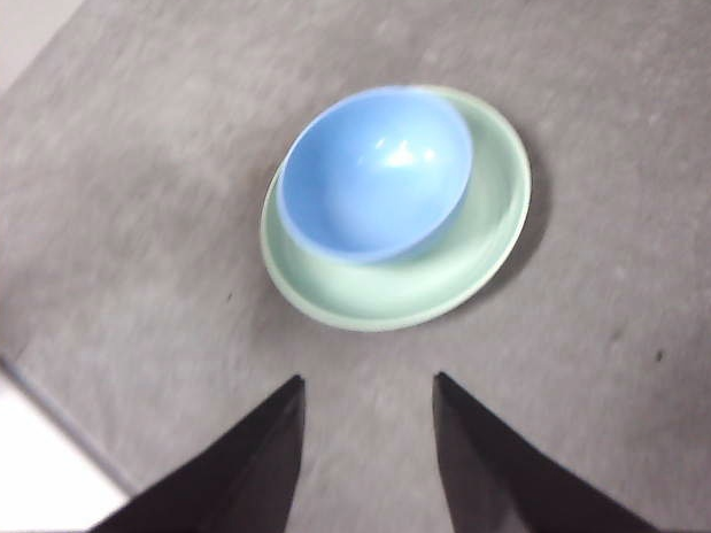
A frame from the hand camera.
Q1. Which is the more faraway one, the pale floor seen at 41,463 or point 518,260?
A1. the pale floor seen at 41,463

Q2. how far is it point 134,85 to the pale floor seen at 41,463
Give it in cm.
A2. 38.7 centimetres

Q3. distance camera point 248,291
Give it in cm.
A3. 41.1 centimetres

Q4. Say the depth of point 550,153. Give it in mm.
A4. 368 millimetres

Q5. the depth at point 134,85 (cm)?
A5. 57.2 centimetres

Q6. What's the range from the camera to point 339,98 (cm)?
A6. 46.2 centimetres

